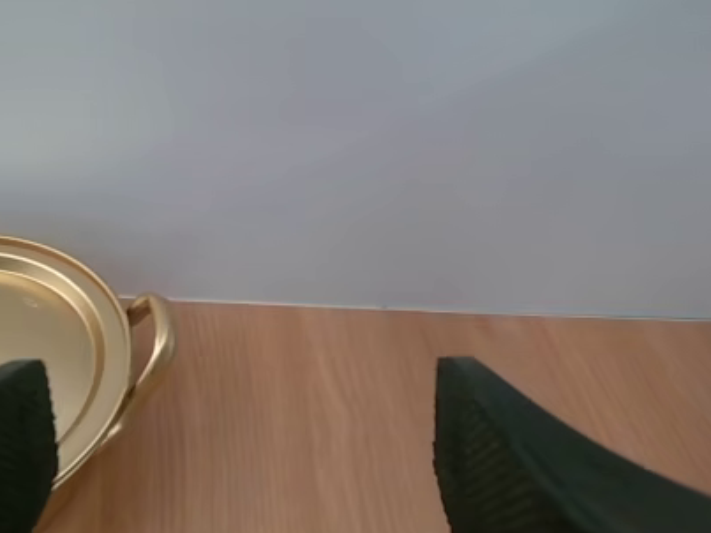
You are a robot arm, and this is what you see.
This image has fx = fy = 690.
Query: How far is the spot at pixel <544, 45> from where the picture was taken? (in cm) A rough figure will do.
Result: I'd estimate 36 centimeters.
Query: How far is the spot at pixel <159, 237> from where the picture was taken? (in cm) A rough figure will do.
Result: I'd estimate 42 centimeters.
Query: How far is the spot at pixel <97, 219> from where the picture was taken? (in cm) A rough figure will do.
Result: I'd estimate 41 centimeters.
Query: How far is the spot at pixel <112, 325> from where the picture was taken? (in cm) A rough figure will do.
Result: I'd estimate 35 centimeters.
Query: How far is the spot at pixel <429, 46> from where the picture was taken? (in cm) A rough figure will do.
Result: I'd estimate 36 centimeters.
